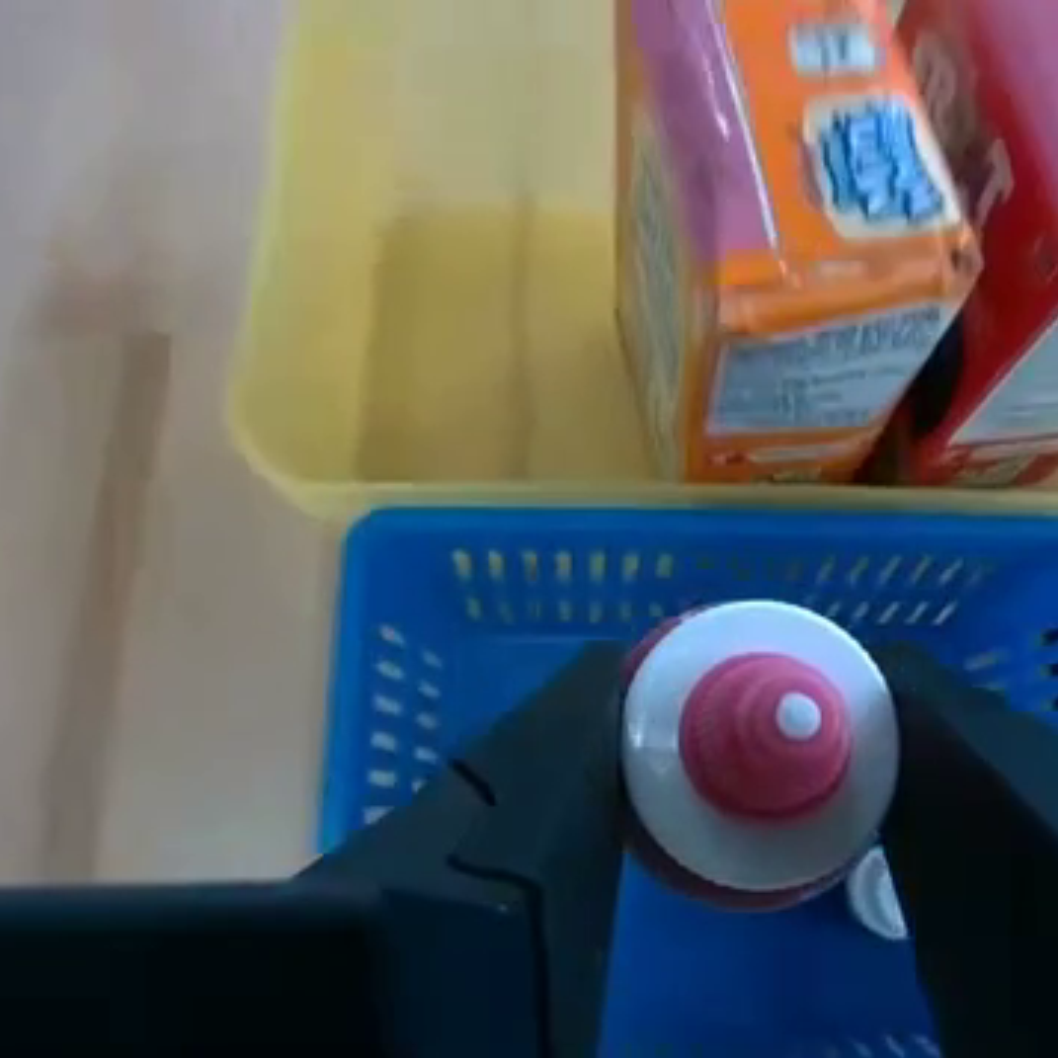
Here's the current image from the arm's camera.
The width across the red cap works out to 15 mm.
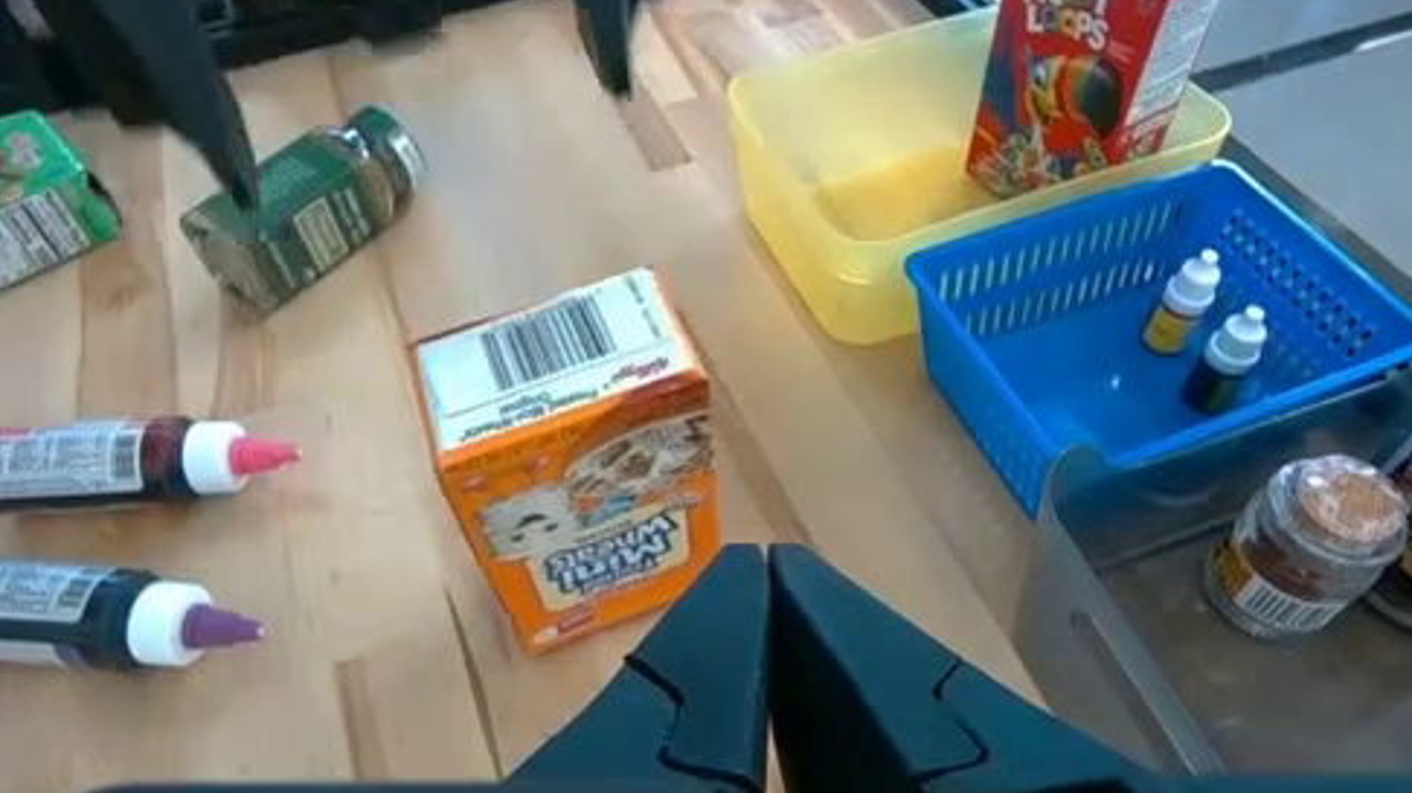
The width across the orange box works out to 70 mm.
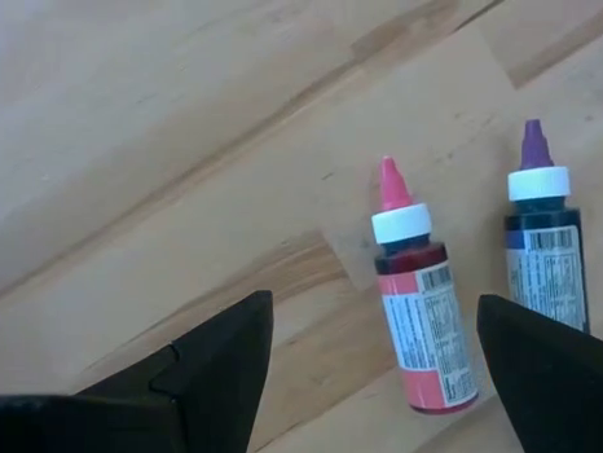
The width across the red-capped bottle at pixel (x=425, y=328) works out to 33 mm.
